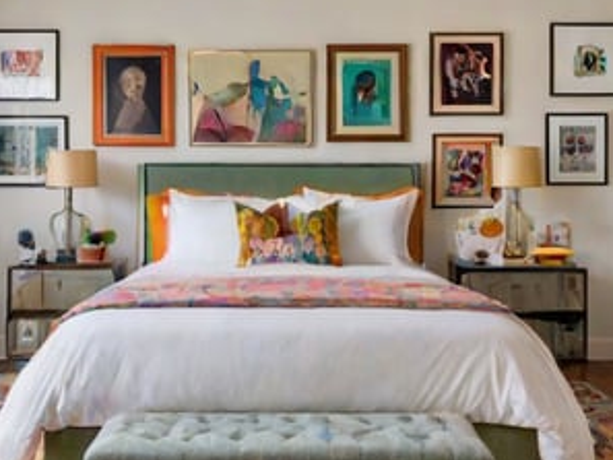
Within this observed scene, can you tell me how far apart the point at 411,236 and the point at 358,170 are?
544mm

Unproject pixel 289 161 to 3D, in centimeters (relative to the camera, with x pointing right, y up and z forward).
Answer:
(-11, 45, 509)

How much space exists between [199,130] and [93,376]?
2.68 meters

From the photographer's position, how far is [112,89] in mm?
4987

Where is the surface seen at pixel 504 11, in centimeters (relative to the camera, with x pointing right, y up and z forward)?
(130, 145, 513)

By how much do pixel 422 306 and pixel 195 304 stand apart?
33.0 inches

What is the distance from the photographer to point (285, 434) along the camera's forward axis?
95.2 inches

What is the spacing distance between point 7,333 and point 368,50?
2927 mm

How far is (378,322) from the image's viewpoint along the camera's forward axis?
2773 millimetres

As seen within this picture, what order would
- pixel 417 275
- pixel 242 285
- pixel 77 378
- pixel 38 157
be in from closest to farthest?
pixel 77 378, pixel 242 285, pixel 417 275, pixel 38 157

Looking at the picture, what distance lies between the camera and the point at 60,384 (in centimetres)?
260

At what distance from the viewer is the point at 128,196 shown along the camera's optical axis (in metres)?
5.07

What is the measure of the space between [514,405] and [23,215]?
3564 millimetres

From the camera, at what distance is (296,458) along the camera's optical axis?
230 centimetres

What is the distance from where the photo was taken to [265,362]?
2.68 m

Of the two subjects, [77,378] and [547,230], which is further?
[547,230]

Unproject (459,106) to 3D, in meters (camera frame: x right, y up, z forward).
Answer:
(1.00, 0.82, 5.14)

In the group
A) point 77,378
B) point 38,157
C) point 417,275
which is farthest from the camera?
point 38,157

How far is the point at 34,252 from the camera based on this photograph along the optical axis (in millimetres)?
4881

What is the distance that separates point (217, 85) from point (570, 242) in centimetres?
253

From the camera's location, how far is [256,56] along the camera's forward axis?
5.02 metres

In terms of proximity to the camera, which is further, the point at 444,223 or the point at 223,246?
the point at 444,223

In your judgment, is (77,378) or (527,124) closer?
(77,378)
